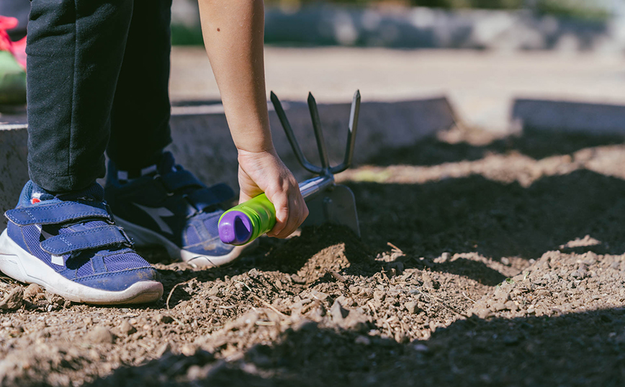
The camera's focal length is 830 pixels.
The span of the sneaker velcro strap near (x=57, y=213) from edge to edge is 2 centimeters.
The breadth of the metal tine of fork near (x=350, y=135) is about 1 centimeter.
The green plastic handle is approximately 4 centimeters in width.
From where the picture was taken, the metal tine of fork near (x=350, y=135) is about 110 centimeters away.
